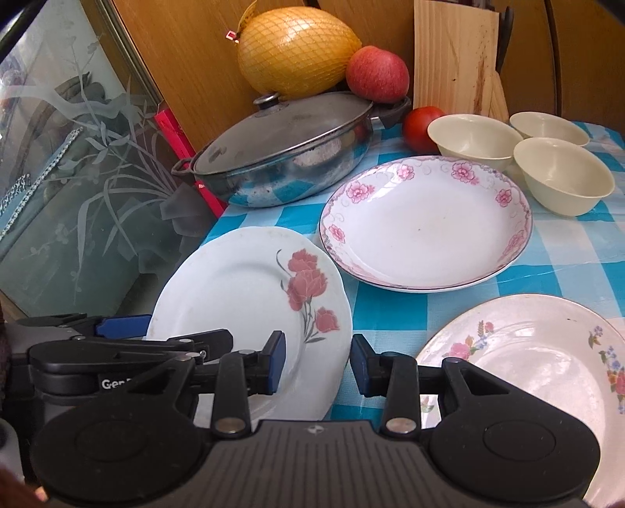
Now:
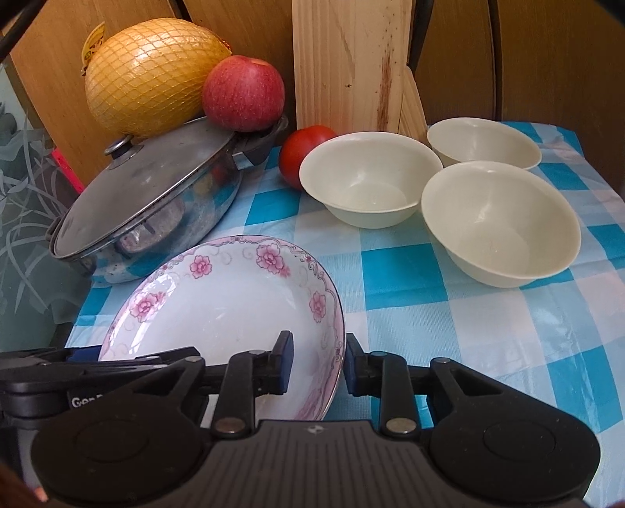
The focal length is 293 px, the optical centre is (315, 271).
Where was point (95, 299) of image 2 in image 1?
[227, 224]
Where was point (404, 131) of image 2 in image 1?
[493, 117]
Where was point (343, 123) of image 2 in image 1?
[449, 107]
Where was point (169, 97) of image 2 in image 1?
[321, 67]
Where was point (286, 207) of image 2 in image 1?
hidden
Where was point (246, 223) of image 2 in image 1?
hidden
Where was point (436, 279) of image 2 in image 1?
hidden
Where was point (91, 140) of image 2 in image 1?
[210, 103]
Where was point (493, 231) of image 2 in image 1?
[559, 185]
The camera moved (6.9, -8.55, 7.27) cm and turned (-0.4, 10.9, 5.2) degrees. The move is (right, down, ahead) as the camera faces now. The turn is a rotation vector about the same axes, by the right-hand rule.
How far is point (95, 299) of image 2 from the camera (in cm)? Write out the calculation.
Same point in image 1: (227, 224)
Lens distortion: too large to triangulate
Estimated depth ~ 27.5 cm
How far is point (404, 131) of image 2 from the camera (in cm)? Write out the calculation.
Same point in image 1: (493, 117)
Lens distortion: too large to triangulate
Estimated depth ~ 26.8 cm
